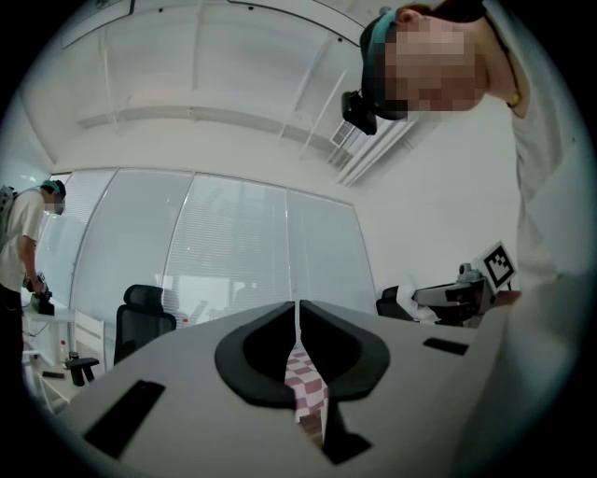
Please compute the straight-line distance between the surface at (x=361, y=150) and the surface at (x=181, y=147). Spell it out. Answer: Two hundred forty-one centimetres
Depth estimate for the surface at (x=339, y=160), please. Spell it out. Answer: Two hundred thirty-three centimetres
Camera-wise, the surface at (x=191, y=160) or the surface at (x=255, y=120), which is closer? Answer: The surface at (x=191, y=160)
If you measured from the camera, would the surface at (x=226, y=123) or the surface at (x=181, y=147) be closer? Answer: The surface at (x=181, y=147)
